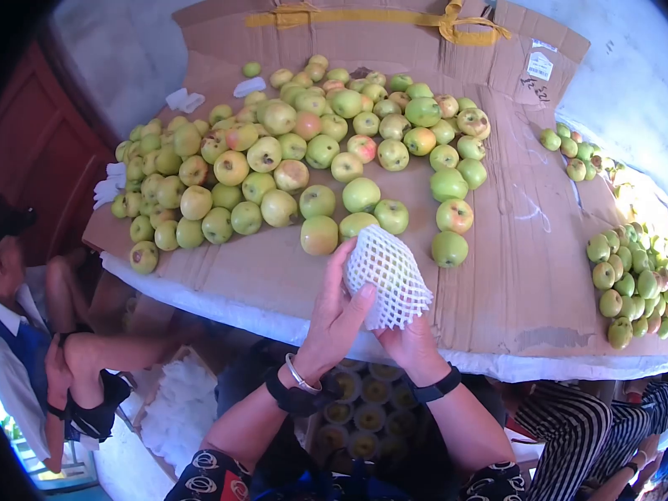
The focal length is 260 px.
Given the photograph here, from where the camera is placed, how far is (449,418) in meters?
0.249

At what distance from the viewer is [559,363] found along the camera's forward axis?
300 millimetres

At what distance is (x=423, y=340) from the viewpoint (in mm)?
264

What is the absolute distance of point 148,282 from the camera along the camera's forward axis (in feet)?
1.395

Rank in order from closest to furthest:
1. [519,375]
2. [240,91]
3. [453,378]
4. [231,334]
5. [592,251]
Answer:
[453,378], [519,375], [592,251], [240,91], [231,334]

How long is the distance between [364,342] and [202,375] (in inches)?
17.35

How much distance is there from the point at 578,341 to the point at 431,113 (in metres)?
0.535

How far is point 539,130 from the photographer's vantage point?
51.0 cm

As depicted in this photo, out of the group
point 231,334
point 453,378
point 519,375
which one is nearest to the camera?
point 453,378

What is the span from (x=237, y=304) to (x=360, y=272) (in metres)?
0.242

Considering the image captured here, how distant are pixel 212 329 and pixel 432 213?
728 millimetres

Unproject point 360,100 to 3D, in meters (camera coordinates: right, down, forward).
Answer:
(0.049, -0.318, 0.473)

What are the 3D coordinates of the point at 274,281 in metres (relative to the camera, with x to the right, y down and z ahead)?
(-0.096, 0.050, 0.406)

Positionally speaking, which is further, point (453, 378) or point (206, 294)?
point (206, 294)

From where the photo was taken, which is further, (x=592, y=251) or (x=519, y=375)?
(x=592, y=251)

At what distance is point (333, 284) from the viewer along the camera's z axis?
264mm

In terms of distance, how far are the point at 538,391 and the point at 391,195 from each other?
0.641 metres

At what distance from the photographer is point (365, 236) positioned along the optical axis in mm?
259

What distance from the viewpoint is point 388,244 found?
256 mm

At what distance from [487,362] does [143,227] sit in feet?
2.261

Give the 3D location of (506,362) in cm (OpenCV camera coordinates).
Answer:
(28.2, 18.5, 32.2)

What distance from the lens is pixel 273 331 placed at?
38.9 centimetres
